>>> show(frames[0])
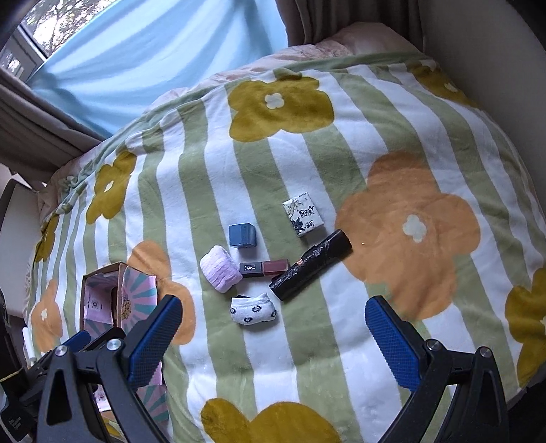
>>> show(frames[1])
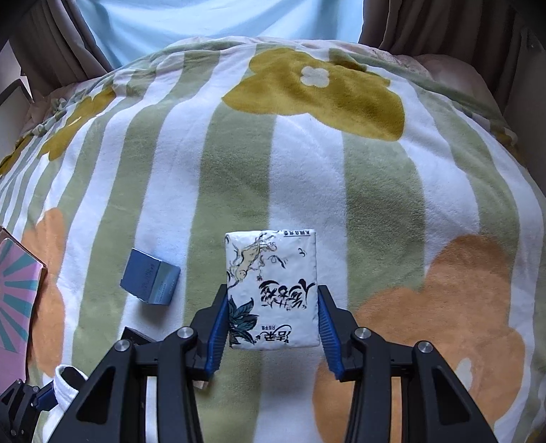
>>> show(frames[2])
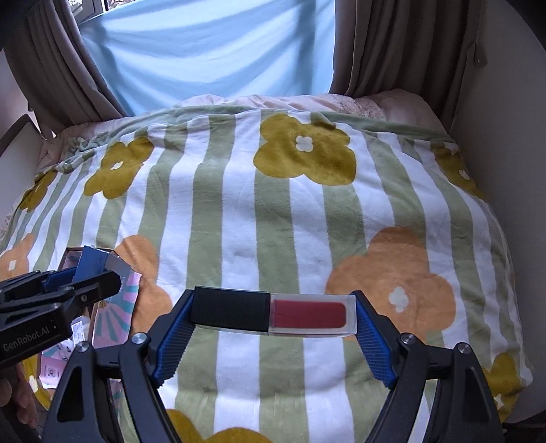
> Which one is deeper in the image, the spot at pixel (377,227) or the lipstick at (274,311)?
spot at pixel (377,227)
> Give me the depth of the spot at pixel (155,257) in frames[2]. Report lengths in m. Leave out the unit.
0.386
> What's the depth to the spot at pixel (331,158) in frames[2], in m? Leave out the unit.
0.466
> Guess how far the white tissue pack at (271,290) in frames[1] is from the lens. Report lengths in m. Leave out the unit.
0.102
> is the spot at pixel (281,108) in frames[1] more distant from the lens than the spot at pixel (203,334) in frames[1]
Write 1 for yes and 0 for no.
1
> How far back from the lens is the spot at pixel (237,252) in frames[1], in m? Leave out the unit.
0.106
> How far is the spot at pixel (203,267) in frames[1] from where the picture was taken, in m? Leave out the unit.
0.169
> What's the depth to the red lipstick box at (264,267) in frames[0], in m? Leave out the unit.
0.336
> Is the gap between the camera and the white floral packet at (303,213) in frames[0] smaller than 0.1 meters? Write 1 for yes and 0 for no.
0
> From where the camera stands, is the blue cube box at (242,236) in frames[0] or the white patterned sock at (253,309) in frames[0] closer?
white patterned sock
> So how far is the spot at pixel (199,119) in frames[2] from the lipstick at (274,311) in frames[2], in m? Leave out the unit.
0.603
